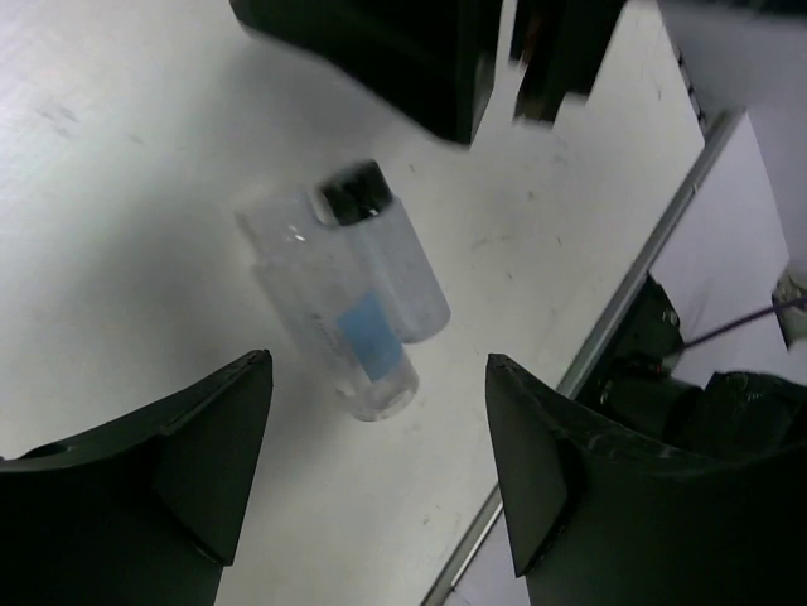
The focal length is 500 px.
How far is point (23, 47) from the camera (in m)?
0.171
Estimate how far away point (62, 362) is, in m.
0.196
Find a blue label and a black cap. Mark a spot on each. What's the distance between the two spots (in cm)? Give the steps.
Blue label: at (366, 327), depth ≈ 23.1 cm
Black cap: at (357, 192), depth ≈ 22.1 cm
Difference across the image ≈ 6.1 cm
Depth difference = 23.1 - 22.1 = 1.0 cm
Total distance = √(difference across the image² + depth difference²) = √(6.1² + 1.0²) = 6.2 cm
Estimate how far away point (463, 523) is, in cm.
35.3
